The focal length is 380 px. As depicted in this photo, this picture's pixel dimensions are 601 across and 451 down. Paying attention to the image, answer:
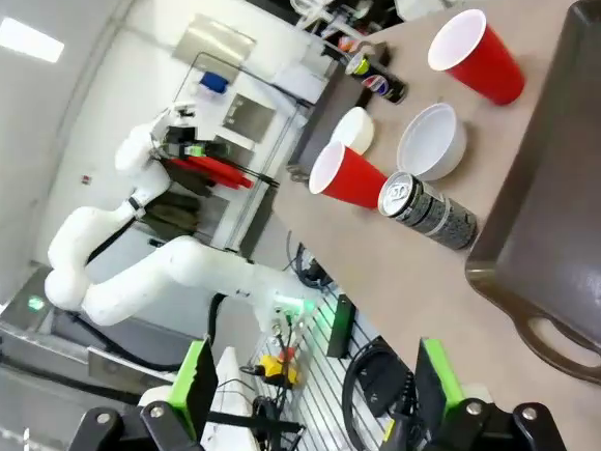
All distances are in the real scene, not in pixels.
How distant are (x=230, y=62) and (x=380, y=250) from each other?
4184mm

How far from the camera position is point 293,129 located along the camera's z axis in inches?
177.74

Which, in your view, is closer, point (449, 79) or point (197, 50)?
point (449, 79)

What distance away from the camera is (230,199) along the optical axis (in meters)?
4.440

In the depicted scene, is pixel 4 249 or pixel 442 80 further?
pixel 4 249

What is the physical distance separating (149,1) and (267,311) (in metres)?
4.321

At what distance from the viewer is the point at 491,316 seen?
13.65 inches

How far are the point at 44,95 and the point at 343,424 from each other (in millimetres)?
3968

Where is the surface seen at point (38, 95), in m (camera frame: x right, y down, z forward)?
(-2.597, -1.311, 2.946)

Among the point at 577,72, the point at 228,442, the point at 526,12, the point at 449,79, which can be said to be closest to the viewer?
the point at 577,72

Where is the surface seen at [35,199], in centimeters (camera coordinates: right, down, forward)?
(-313.9, -33.6, 368.6)

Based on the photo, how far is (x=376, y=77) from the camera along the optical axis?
2.175ft

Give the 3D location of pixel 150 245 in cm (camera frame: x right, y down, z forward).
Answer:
(-186.3, 23.4, 442.9)

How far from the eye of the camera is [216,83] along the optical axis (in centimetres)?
416.8

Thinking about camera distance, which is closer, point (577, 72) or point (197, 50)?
point (577, 72)

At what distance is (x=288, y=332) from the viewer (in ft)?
3.172

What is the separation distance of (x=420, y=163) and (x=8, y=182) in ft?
13.225

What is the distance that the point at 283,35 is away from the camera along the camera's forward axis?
412.6 centimetres

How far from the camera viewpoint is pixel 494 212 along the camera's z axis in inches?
14.22

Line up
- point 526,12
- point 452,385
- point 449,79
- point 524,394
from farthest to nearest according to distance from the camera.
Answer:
point 449,79 → point 526,12 → point 524,394 → point 452,385

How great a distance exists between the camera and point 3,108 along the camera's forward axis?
2.460 m

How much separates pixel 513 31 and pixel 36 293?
4955 mm

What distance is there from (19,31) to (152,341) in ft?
12.781
